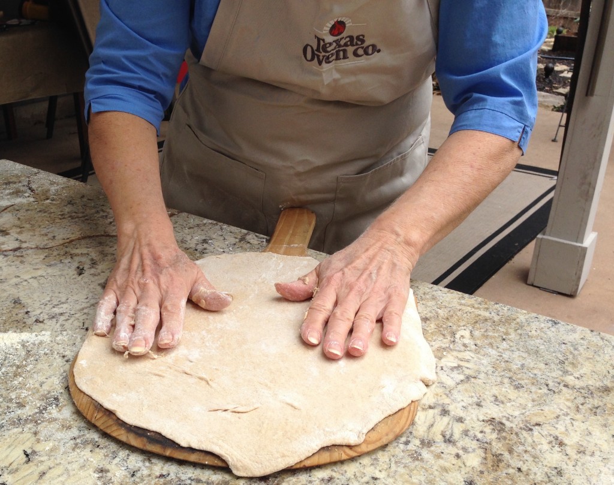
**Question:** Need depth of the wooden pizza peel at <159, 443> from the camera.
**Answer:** 90.6 centimeters.

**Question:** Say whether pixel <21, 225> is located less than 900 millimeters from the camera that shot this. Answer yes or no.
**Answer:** No.

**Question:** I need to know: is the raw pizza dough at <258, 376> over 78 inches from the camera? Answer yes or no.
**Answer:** No.

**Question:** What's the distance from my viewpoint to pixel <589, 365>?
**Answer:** 102.9 centimeters.

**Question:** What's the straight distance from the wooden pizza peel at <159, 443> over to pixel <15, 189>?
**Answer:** 68.1 centimeters.

